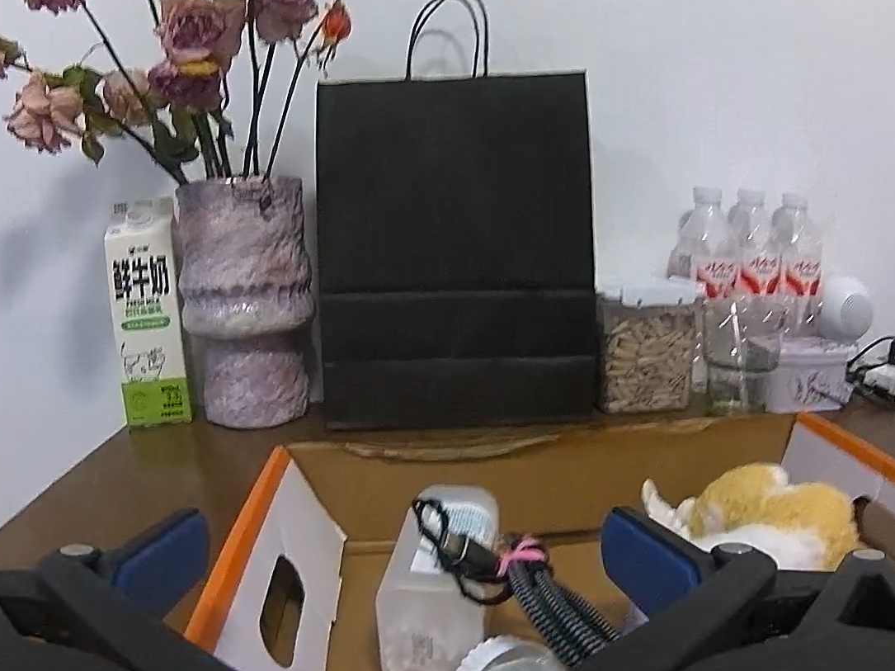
How much distance separates the camera from the milk carton?
(A) 1.039 metres (B) 0.588 metres (C) 0.332 metres
Answer: (B)
How much is the width of the black paper bag?
(A) 0.251 metres (B) 0.455 metres (C) 1.491 metres (D) 0.824 metres
Answer: (A)
Please report the distance between the lens and the open cardboard box.
(A) 0.217 metres (B) 0.136 metres (C) 0.086 metres (D) 0.346 metres
Answer: (D)
